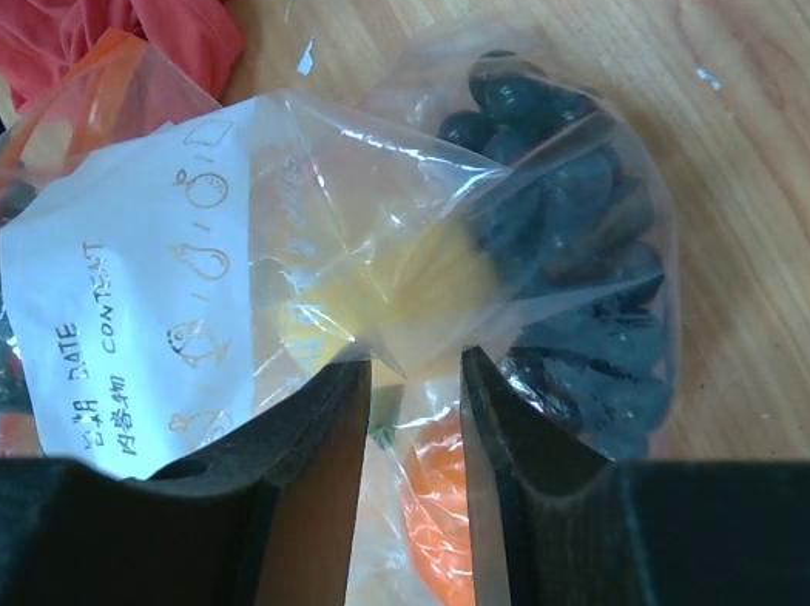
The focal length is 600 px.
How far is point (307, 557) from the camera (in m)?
0.08
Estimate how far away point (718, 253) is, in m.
0.19
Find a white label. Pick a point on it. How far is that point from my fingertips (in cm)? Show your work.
Where the fingertips would meet: at (413, 360), depth ≈ 14.9 cm
White label: at (124, 262), depth ≈ 12.9 cm
Ahead = object depth − fingertip depth = 12.9 − 14.9 = -2.0 cm
Right of the fingertips ≈ -6.2 cm
Down from the fingertips ≈ -2.4 cm
Straight-line distance = √(ahead² + right² + down²) = √((-2.0)² + (-6.2)² + (-2.4)²) = 6.9 cm
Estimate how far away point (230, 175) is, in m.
0.13
